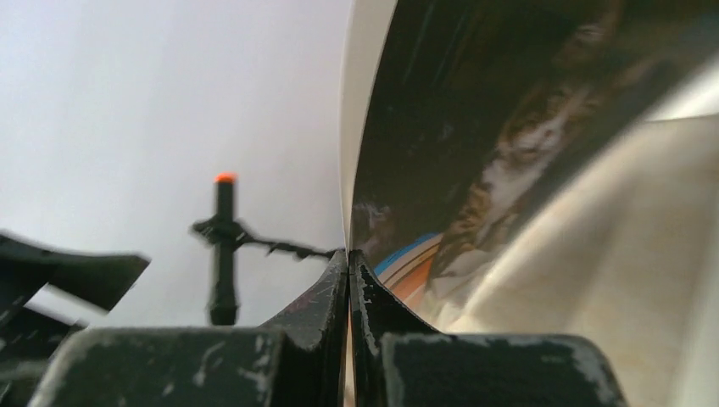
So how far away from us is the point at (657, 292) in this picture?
27.4 cm
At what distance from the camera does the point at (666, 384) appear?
25.6 cm
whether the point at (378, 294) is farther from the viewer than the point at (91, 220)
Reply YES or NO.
NO
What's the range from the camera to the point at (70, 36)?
60.5 cm
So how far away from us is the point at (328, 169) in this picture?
80.9 cm
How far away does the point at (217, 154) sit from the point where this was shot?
73.1 cm
